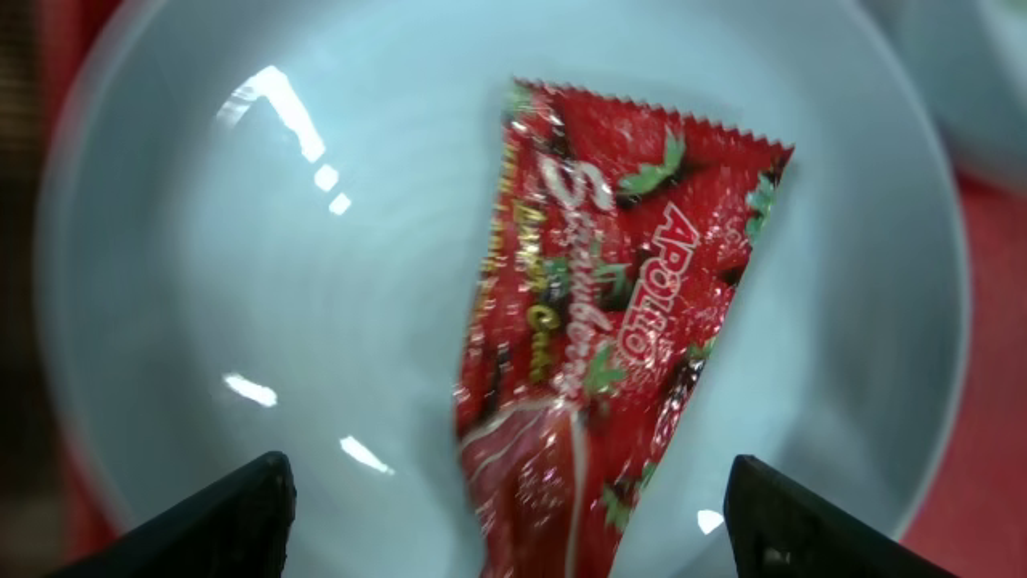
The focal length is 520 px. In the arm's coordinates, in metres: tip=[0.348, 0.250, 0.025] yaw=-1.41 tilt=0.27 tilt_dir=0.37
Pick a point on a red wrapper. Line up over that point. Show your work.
Red wrapper: pixel (636, 201)
Spot straight below the gripper: (513, 433)
Offset right in the picture ≈ 0.025 m
Offset up in the picture ≈ 0.050 m
Picture right, in the arm's axes = (cos(yaw), sin(yaw)) = (cos(-1.41), sin(-1.41)) = (0.160, -0.987)
Picture up, in the arm's axes = (-sin(yaw), cos(yaw)) = (0.987, 0.160)
Move = offset right × picture right + offset up × picture up = 0.025 × (0.160, -0.987) + 0.050 × (0.987, 0.160) = (0.053, -0.017) m
Target = tip + move = (0.348, 0.250) + (0.053, -0.017) = (0.401, 0.233) m
Distance to move = √(0.053² + (-0.017)²) = 0.056 m
Lined up before the move (within 0.02 m)? 0.056 ≥ 0.02, so no
